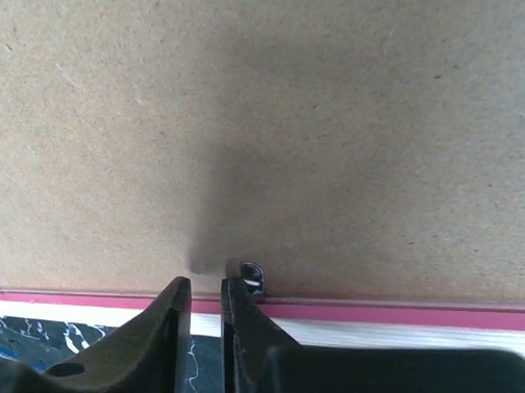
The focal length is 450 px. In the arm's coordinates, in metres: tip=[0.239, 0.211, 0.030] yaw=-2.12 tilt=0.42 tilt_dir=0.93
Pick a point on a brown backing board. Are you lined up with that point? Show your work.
Brown backing board: at (383, 134)
Going straight down, the gripper lands at: (210, 272)
Offset right in the image ≈ 0.040 m
Offset up in the image ≈ 0.069 m
Image right, in the arm's axes = (cos(yaw), sin(yaw)) = (cos(-2.12), sin(-2.12)) = (-0.522, -0.853)
Image up, in the arm's axes = (-sin(yaw), cos(yaw)) = (0.853, -0.522)
Move = offset right * image right + offset up * image up = 0.040 * (-0.522, -0.853) + 0.069 * (0.853, -0.522) = (0.038, -0.070) m
Target = tip + move = (0.239, 0.211) + (0.038, -0.070) = (0.277, 0.141) m
Distance to move = sqrt(0.038^2 + (-0.070)^2) = 0.080 m
Lined up (within 0.02 m)? 0.080 >= 0.02, so no
